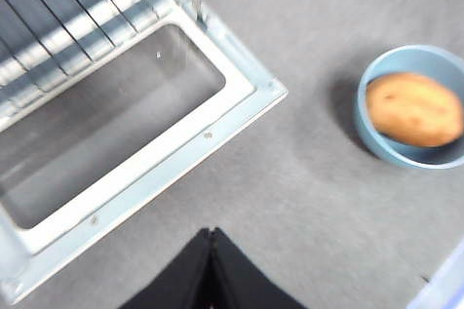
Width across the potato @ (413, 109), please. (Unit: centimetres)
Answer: 8.7 centimetres.
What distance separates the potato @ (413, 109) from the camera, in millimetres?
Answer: 403 millimetres.
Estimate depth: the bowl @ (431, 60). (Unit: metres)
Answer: 0.428 metres.
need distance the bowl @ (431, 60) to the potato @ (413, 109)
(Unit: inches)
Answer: 2.4 inches.
